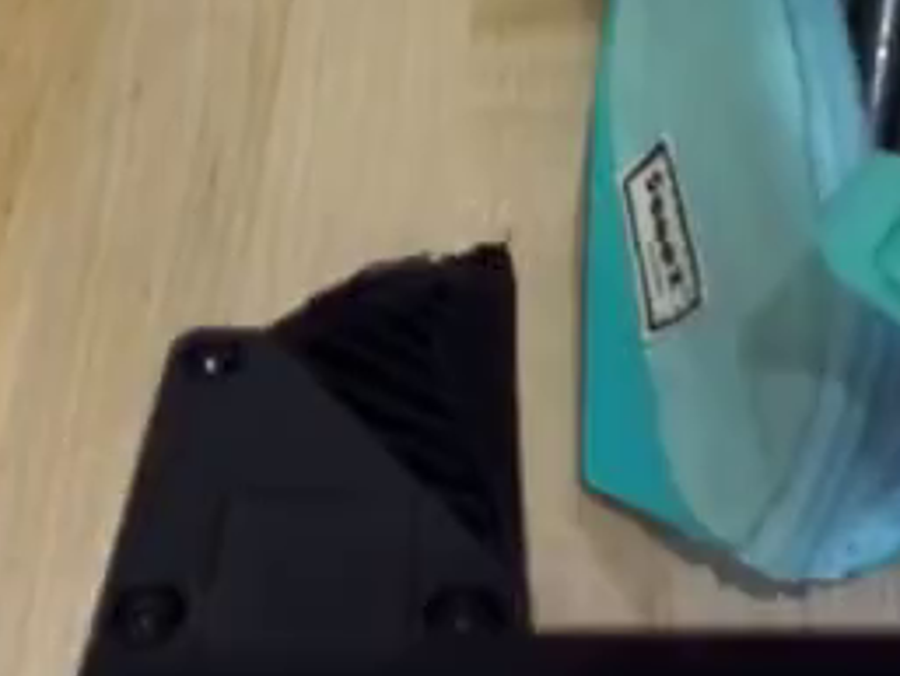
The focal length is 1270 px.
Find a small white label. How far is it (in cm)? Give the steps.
Pixel: (663, 243)
Opposite edges: (646, 154), (677, 320)
Size in pixels = sqrt((677 - 646)^2 + (320 - 154)^2) = 169 px
Real size ≈ 3.0 cm
Depth = focal length * real size / size in pixels = 1270 * 3.0 / 169 = 22.5 cm
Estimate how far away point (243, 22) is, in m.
0.314
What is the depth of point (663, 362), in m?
0.230
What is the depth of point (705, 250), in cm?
21.9
